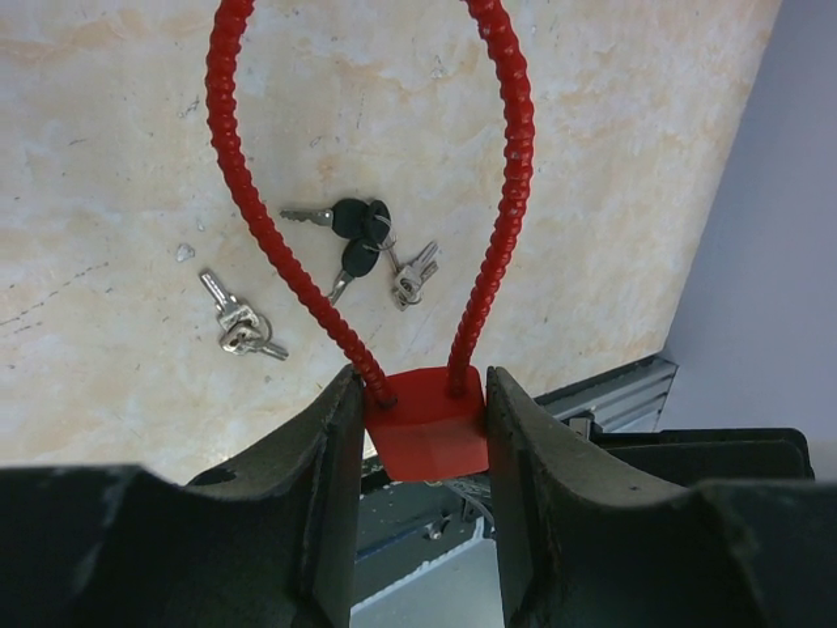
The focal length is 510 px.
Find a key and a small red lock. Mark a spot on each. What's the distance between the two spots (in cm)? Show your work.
Key: at (347, 216), depth ≈ 28.4 cm
Small red lock: at (428, 438), depth ≈ 14.1 cm
Offset in the image plane ≈ 9.9 cm
Depth offset = 28.4 − 14.1 = 14.3 cm
Distance = √(offset in the image plane² + depth offset²) = √(9.9² + 14.3²) = 17.4 cm
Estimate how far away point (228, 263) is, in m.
0.256
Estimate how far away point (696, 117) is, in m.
0.501
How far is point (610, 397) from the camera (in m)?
0.613
